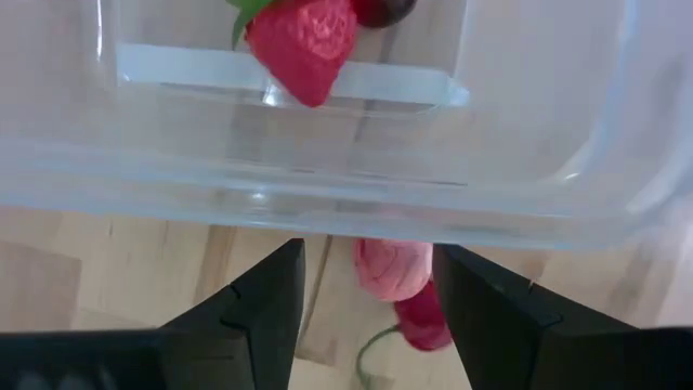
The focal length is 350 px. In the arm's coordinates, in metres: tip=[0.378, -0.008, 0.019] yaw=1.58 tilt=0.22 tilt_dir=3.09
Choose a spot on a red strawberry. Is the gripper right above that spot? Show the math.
Red strawberry: pixel (301, 31)
Going straight down, the gripper lands at: (374, 238)
Error right in the image ≈ -0.021 m
Error up in the image ≈ 0.062 m
Image right, in the arm's axes = (cos(yaw), sin(yaw)) = (cos(1.58), sin(1.58)) = (-0.009, 1.000)
Image up, in the arm's axes = (-sin(yaw), cos(yaw)) = (-1.000, -0.009)
Move = error right * image right + error up * image up = -0.021 * (-0.009, 1.000) + 0.062 * (-1.000, -0.009) = (-0.062, -0.022) m
New position = tip + move = (0.378, -0.008) + (-0.062, -0.022) = (0.316, -0.030) m
Distance to move = sqrt((-0.062)^2 + (-0.022)^2) = 0.066 m
Lined up (within 0.02 m)? 0.066 >= 0.02, so no
